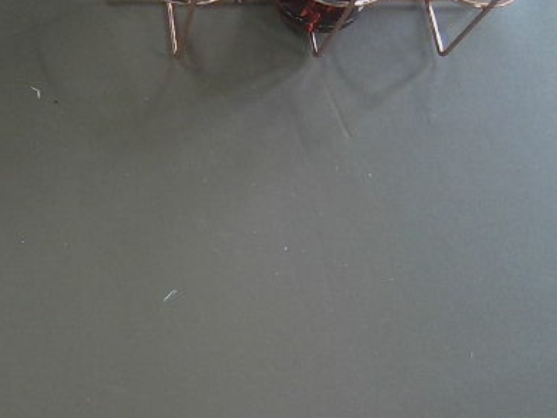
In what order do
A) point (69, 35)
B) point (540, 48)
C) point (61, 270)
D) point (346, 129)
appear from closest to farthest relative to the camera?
point (61, 270) < point (69, 35) < point (346, 129) < point (540, 48)

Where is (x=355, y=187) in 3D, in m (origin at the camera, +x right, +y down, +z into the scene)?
(0.047, -0.013, 0.413)

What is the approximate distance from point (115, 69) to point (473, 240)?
0.793ft

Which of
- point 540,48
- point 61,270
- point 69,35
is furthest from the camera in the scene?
point 540,48

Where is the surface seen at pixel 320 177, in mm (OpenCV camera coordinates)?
(26, -19, 409)

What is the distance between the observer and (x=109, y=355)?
1.124ft

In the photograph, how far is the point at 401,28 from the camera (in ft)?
1.507

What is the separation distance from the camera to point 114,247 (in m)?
0.361

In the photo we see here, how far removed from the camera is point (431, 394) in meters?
0.385

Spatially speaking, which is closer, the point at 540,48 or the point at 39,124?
the point at 39,124

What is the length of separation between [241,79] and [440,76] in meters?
0.136

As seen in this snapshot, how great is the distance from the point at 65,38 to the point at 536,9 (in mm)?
330

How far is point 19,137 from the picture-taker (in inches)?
14.37

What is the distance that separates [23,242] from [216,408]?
0.444 ft

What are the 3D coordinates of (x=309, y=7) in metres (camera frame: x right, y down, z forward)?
(0.019, -0.123, 0.420)

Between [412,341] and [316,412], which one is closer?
[316,412]

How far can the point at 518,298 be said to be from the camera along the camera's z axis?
0.421 m

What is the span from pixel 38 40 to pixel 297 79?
6.18 inches

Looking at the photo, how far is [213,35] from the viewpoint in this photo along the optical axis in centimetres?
41.8

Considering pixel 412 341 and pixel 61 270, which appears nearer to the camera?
pixel 61 270

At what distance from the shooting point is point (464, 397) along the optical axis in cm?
39.0

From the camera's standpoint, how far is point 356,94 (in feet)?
1.423

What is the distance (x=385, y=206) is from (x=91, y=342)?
0.193 metres
